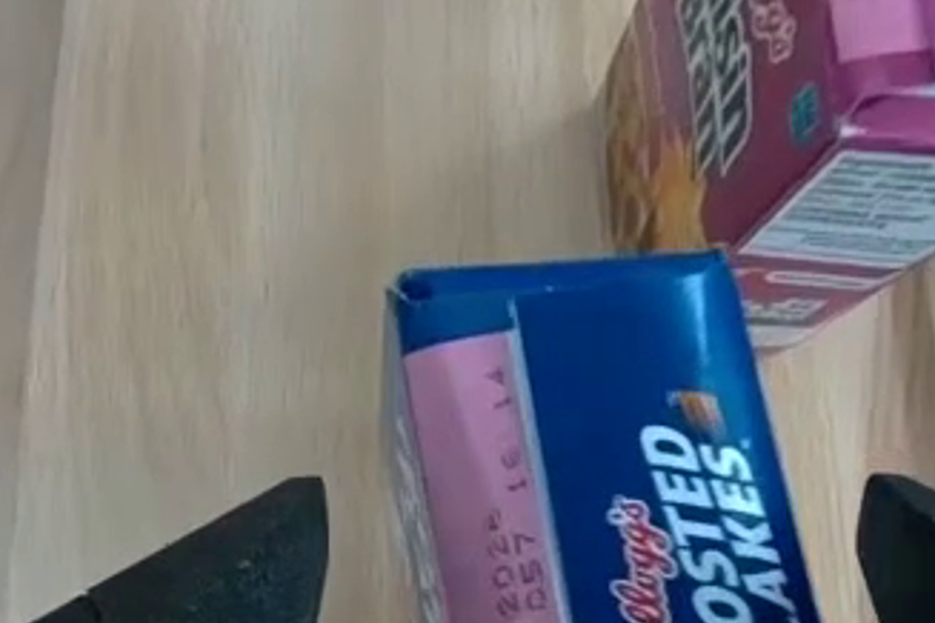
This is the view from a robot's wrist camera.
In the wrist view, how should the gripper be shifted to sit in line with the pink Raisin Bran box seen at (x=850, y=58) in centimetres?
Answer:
About 3.1cm to the right and 5.1cm up.
